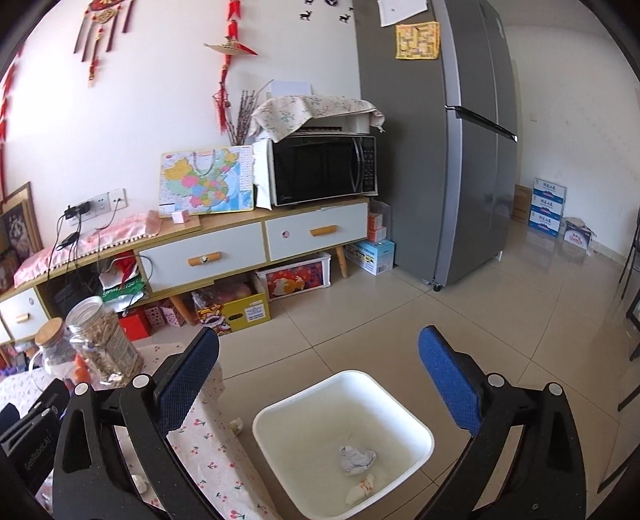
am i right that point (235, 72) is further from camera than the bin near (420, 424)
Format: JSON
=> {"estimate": true}
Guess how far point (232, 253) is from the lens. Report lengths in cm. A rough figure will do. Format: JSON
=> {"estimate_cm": 87}
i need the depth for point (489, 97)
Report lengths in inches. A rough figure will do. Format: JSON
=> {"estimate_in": 30}
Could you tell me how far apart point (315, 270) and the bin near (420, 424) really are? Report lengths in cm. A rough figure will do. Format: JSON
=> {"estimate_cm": 87}
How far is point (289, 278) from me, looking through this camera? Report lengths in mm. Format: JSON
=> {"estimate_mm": 1079}
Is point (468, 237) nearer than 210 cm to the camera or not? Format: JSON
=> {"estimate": true}
